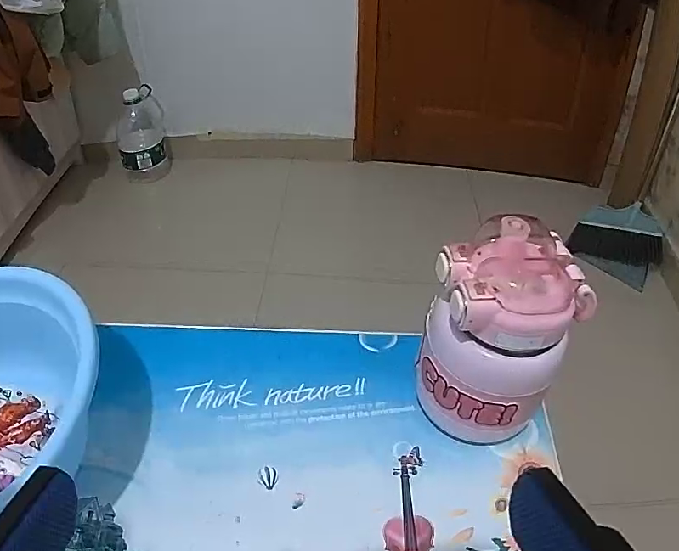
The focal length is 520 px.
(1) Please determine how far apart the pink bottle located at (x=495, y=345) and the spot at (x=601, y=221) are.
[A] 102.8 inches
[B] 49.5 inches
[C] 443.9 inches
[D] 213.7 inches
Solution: B
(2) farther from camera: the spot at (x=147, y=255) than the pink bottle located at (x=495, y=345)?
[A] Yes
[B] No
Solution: A
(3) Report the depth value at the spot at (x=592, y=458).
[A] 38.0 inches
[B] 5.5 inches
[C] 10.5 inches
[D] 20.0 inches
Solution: A
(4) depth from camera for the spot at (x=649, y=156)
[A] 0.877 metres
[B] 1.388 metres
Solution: B
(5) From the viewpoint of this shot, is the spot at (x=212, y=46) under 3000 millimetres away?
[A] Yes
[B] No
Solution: A
